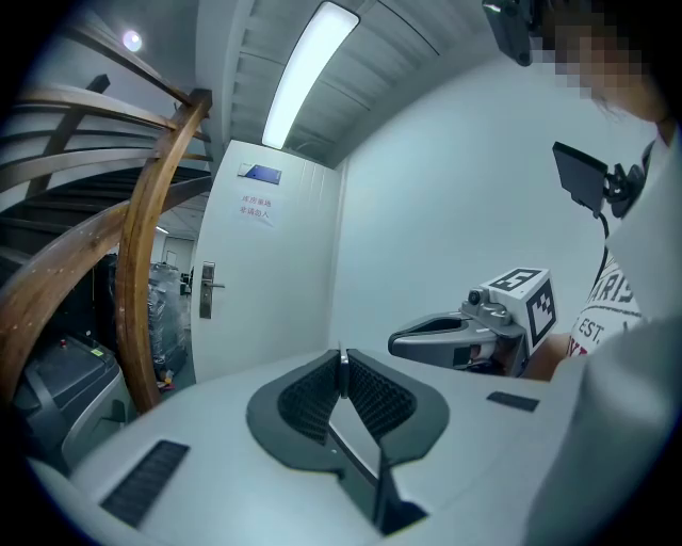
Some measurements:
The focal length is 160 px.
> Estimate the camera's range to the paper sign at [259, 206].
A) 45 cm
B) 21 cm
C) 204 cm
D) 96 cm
D
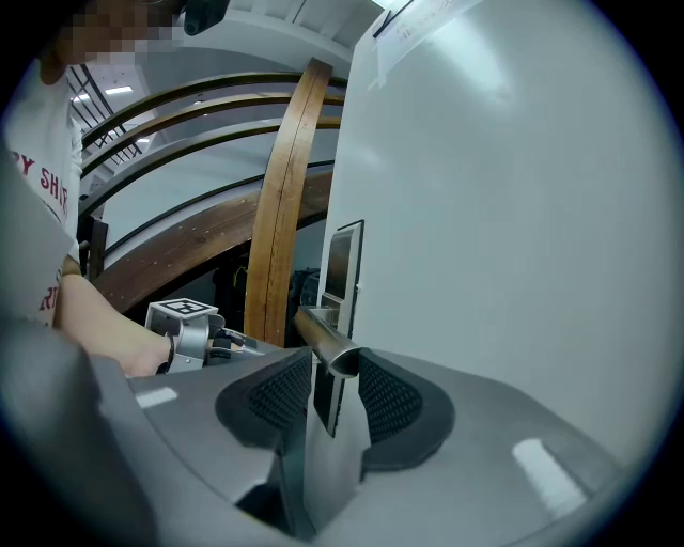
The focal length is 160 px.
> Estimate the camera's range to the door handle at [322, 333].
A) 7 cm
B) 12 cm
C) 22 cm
B
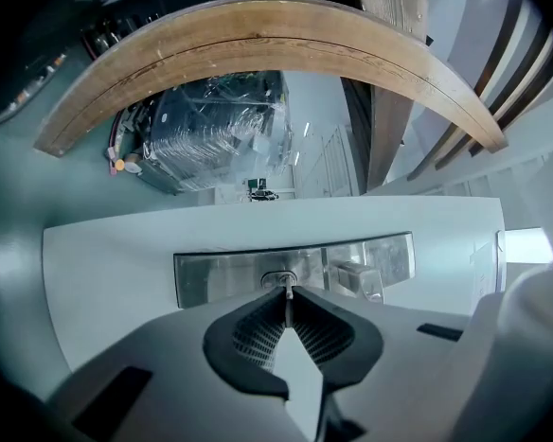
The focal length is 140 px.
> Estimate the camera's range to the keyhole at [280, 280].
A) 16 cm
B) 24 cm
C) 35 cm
A
